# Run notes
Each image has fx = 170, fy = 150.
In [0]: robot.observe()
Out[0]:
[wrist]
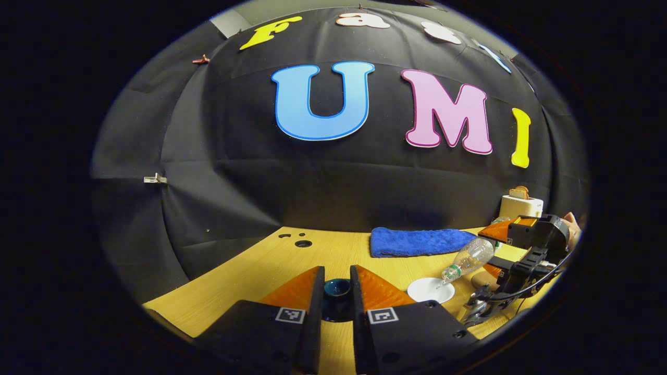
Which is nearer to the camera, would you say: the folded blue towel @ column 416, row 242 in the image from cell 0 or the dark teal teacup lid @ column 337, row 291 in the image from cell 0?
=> the dark teal teacup lid
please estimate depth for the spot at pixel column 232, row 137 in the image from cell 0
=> 479 mm
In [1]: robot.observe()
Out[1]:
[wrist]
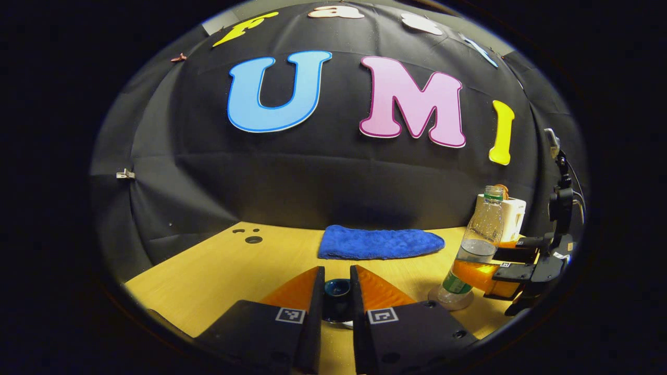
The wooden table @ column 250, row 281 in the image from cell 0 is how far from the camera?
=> 259 mm
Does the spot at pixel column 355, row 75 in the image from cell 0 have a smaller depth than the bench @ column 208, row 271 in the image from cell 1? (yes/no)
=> no
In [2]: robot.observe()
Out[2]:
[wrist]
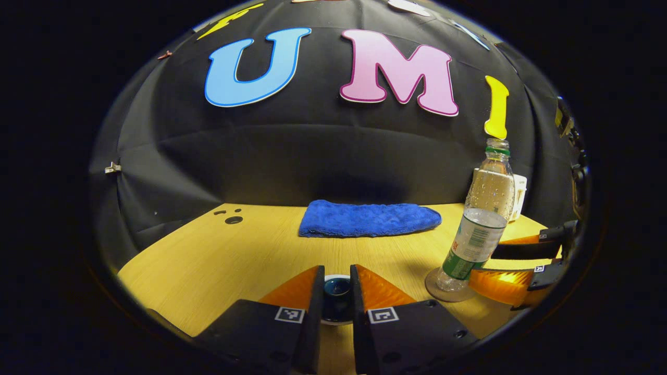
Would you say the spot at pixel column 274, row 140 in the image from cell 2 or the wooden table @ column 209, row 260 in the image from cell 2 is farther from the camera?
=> the spot at pixel column 274, row 140 in the image from cell 2
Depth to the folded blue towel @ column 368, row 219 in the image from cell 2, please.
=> 388 mm
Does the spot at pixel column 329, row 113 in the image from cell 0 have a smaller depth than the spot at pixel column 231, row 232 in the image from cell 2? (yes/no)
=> no
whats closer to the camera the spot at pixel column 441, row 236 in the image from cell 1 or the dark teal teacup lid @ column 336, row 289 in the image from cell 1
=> the dark teal teacup lid @ column 336, row 289 in the image from cell 1
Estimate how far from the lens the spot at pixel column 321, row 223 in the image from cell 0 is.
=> 584 mm
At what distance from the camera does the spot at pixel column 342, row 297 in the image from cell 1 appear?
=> 101 mm
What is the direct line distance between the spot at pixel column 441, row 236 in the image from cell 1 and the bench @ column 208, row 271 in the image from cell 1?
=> 675 mm
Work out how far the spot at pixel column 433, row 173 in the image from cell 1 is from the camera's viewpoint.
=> 431 mm
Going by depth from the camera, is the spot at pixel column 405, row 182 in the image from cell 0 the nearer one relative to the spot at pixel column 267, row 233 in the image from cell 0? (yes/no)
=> yes
